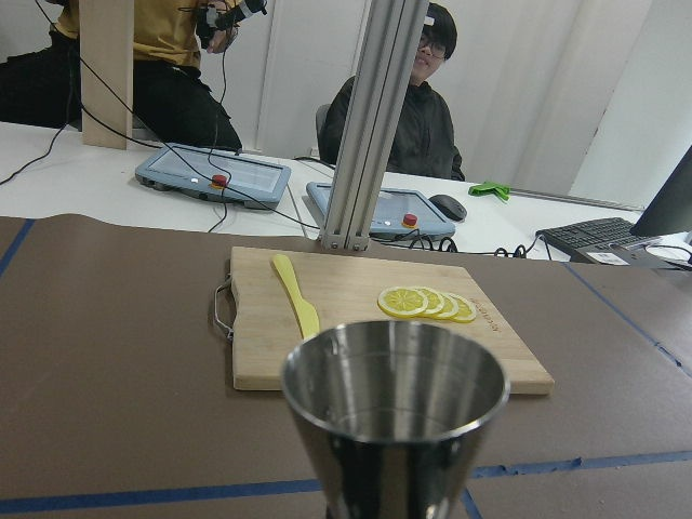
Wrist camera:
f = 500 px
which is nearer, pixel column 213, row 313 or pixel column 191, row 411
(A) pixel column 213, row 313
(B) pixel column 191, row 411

(B)

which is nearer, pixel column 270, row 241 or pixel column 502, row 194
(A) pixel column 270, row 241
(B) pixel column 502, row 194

(A)

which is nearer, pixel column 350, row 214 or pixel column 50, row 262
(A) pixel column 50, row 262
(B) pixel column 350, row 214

(A)

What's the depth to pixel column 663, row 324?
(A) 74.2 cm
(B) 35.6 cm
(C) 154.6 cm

(A)

